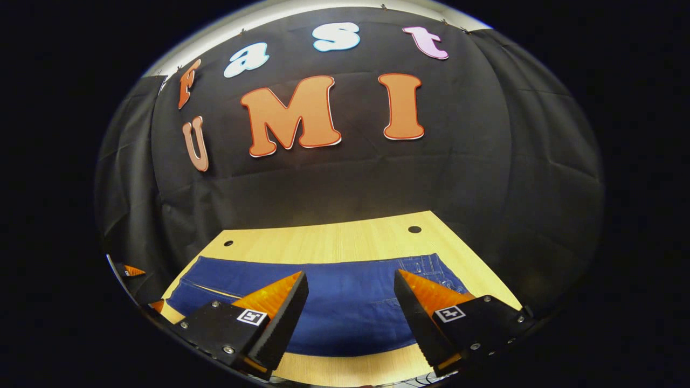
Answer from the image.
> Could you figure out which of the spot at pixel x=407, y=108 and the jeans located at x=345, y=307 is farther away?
The spot at pixel x=407, y=108.
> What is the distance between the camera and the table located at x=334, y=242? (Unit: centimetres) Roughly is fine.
60 centimetres.
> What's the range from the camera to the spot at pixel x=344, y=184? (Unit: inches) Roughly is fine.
25 inches.
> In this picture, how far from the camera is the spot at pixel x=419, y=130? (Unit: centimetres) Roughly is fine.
56 centimetres.
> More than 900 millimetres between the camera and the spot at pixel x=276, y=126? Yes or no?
No.
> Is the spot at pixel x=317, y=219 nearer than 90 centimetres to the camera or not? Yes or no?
Yes.
